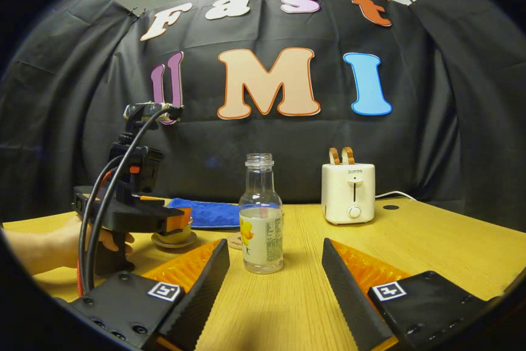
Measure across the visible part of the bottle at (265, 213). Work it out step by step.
Real size ≈ 5.8 cm
Edges: (239, 214), (282, 213)
Apparent size = √((282 − 239)² + (214 − 213)²) = 43 px
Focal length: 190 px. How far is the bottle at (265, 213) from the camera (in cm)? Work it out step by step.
Distance = focal length × real size ÷ apparent size = 190 × 5.8 ÷ 43 = 25.6 cm
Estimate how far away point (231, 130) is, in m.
0.672
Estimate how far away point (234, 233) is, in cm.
41.2
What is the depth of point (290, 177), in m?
0.694
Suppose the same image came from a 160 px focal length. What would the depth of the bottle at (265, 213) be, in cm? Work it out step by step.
Distance = focal length × real size ÷ apparent size = 160 × 5.8 ÷ 43 = 21.6 cm
